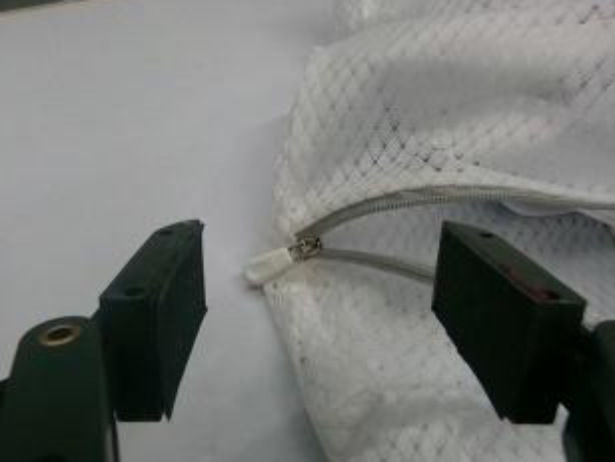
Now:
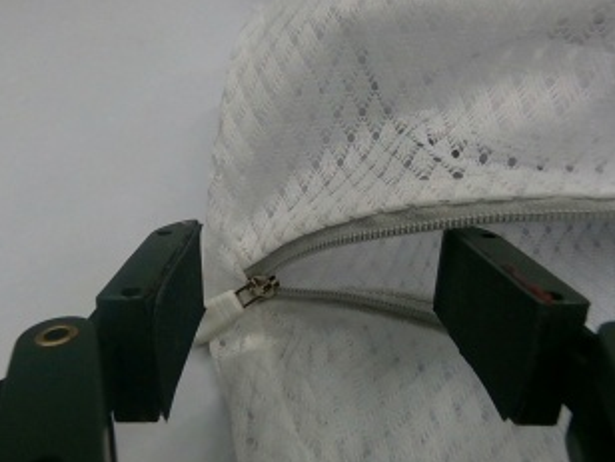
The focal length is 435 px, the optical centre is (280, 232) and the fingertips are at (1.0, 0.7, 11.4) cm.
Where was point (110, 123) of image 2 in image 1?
[176, 125]
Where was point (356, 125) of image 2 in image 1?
[389, 137]
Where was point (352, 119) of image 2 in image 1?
[386, 132]
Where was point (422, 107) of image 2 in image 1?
[437, 128]
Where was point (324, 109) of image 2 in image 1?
[368, 122]
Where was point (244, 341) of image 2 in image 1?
[291, 287]
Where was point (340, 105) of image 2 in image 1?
[379, 121]
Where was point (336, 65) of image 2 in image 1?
[380, 92]
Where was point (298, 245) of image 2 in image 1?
[342, 213]
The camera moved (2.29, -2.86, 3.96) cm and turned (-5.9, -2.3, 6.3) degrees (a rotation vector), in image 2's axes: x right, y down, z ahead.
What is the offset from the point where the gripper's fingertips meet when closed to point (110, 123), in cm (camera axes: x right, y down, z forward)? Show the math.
Match in image 1: (176, 125)
Lens distortion: small
With the camera's turn undone = (176, 125) rotated by (5.9, 2.3, -6.3) degrees = (178, 89)
Disparity in x = 178 - 110 = 68 px
Pixels from centre = 178 - 280 = -102 px
Depth = (focal length * move right - pixels from centre * move ahead) / disparity = (435 * 2.29 - (-102) * 3.96) / 68 = (996.15 - (-403.92)) / 68 = 1400.07 / 68 = 20.6 cm
Right of the camera = (x - centre x) * depth / focal length = (110 - 280) * 20.6 / 435 = -8.1 cm
Down from the camera = (y - centre y) * depth / focal length = (123 - 232) * 20.6 / 435 = -5.2 cm
From the fingertips = (right, down, depth) - fingertips = (-8.1, -5.2, 20.6) - (1.0, 0.7, 11.4) = (-9.1, -5.9, 9.2) cm
Would the fingertips close on that exact spot? no
